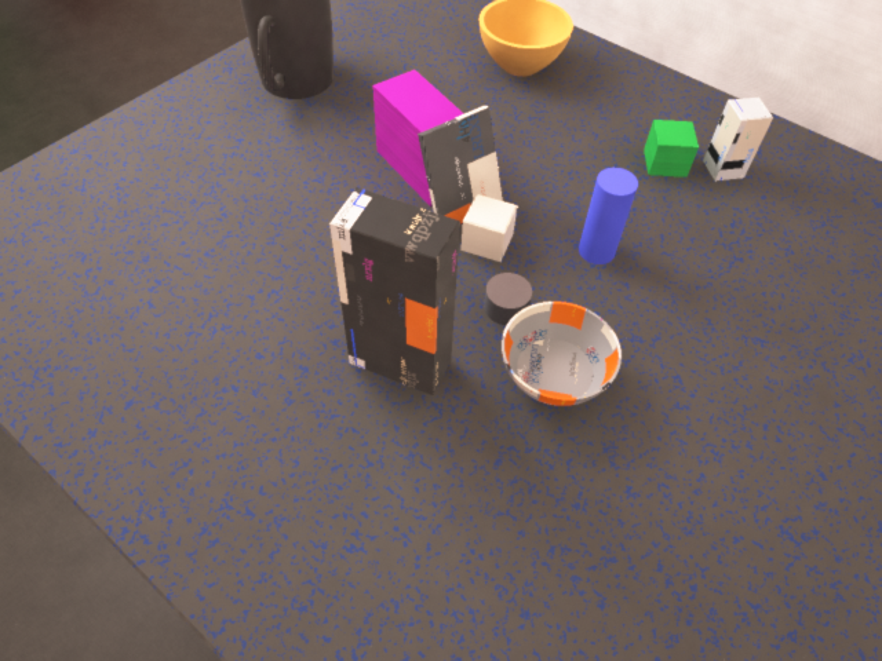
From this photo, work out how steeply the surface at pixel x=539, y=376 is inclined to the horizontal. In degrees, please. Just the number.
0
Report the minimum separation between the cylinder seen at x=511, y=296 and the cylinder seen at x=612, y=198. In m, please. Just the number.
0.07
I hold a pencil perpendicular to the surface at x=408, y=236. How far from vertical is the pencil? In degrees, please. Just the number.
0
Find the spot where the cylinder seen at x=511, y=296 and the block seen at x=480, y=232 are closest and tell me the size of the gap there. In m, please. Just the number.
0.03
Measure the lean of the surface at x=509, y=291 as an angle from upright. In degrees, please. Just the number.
90
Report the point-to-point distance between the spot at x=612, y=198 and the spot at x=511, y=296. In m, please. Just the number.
0.11
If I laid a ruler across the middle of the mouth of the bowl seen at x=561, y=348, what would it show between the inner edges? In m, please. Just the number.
0.08
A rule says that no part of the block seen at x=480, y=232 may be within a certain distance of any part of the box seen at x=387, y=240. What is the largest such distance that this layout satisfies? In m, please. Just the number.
0.11
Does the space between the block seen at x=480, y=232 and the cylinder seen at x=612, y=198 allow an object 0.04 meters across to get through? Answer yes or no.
Yes.
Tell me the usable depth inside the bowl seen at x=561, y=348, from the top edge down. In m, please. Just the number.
0.03
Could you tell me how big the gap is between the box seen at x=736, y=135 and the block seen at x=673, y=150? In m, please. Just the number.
0.02
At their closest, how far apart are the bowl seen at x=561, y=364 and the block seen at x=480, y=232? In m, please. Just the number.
0.07
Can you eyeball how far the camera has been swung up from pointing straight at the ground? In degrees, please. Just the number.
36
